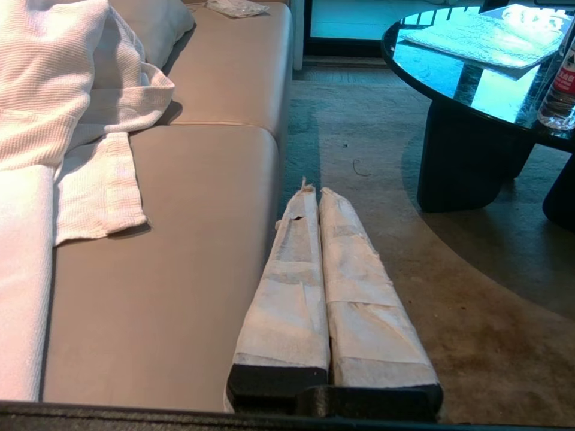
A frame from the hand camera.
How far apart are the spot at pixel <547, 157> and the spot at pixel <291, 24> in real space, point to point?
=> around 972 millimeters
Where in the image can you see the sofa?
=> <166, 251>
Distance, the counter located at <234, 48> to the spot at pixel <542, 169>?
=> I don't see any counter in this image.
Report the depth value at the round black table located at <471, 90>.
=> around 751 millimeters
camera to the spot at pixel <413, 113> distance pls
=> around 1597 millimeters
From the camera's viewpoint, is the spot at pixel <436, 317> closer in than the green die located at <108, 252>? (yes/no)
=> I don't see a green die.
